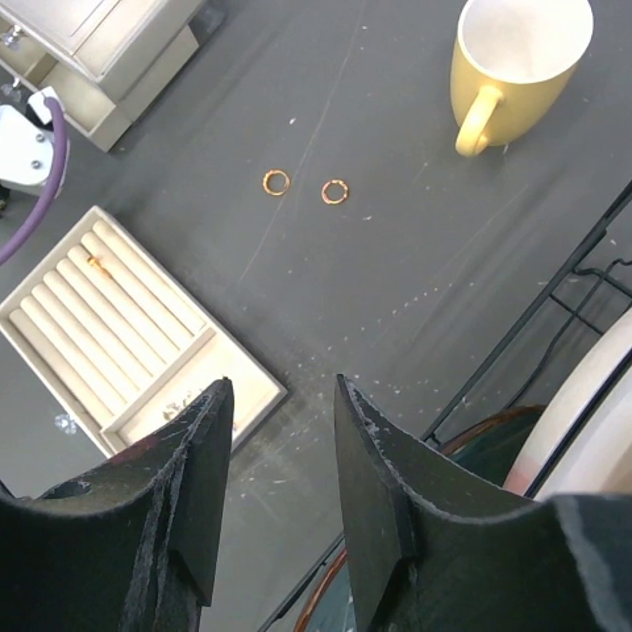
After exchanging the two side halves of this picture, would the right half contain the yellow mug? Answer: no
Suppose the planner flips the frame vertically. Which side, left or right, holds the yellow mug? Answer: right
